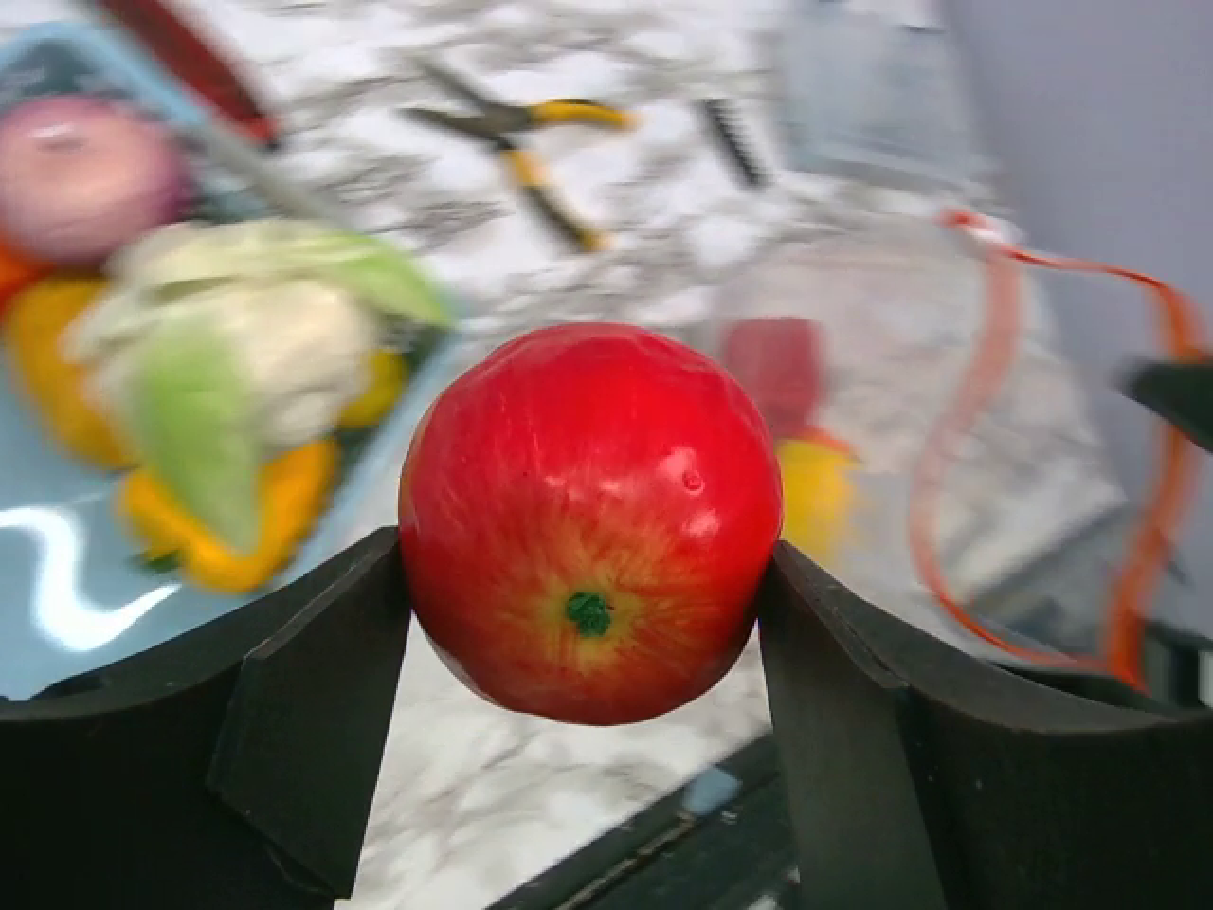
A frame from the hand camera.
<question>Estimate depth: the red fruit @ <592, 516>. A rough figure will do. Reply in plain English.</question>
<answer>In camera coordinates, the red fruit @ <592, 516> has a depth of 5 in.</answer>
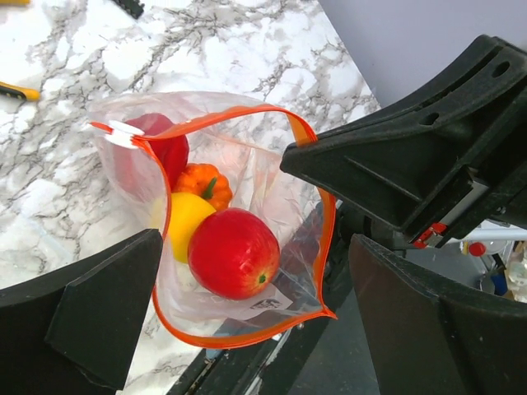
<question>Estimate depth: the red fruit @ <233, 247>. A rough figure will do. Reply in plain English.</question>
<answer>In camera coordinates, the red fruit @ <233, 247> has a depth of 10 in.</answer>
